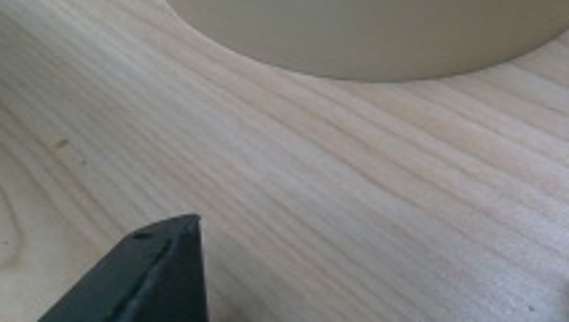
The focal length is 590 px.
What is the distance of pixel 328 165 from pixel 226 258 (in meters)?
0.028

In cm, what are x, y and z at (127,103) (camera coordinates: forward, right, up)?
(13.6, -3.4, 1.2)

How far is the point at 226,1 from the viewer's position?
0.427 ft

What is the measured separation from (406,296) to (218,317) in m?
0.034

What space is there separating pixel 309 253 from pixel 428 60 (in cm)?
5.0

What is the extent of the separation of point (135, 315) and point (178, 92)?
0.078m

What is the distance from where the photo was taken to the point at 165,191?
12.2cm

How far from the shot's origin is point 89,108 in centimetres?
13.7

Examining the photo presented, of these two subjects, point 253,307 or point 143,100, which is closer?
point 253,307

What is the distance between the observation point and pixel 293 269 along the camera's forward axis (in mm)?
109

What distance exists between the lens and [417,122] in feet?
0.410

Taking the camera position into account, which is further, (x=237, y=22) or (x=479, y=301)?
(x=237, y=22)

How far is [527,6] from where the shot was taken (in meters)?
0.121

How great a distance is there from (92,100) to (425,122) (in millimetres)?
74

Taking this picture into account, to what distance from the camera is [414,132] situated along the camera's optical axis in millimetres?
123

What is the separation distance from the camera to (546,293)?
0.100 metres

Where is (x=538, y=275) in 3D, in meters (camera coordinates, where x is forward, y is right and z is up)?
(0.102, 0.047, -0.021)

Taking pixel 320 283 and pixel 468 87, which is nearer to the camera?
pixel 320 283

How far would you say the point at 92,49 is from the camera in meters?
0.147

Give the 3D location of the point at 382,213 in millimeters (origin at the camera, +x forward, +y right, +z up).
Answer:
(113, 19, -10)

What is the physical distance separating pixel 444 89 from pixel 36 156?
8.9 cm
